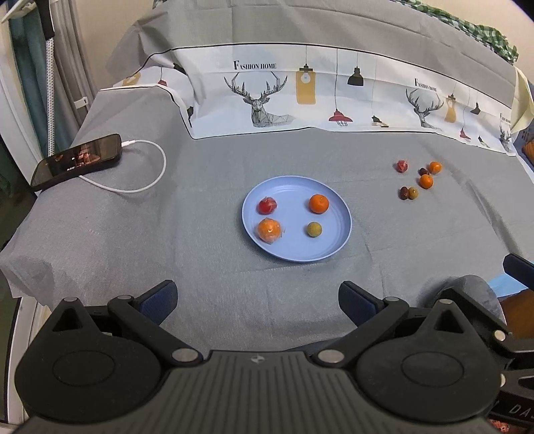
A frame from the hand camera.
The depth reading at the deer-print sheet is 66.0 centimeters.
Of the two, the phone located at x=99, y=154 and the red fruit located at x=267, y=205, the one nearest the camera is the phone.
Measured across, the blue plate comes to 20.0 centimeters.
